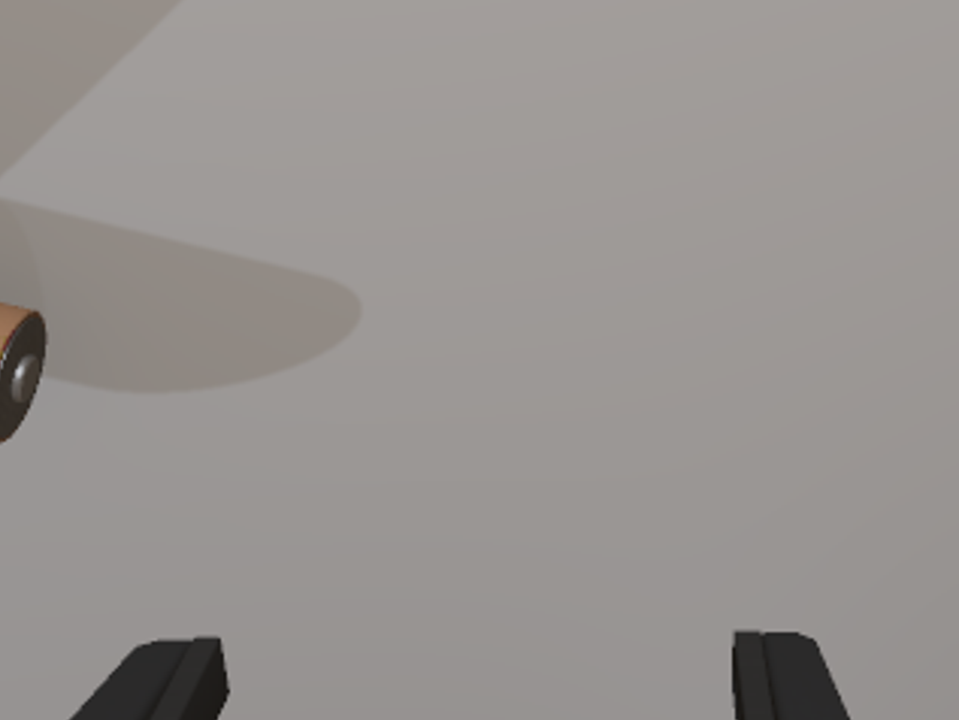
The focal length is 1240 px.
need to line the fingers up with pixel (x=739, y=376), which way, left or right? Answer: Right
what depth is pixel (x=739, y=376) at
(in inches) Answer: 7.1 in
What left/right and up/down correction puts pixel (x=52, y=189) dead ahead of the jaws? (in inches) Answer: Left: 2.7 in, up: 0.1 in
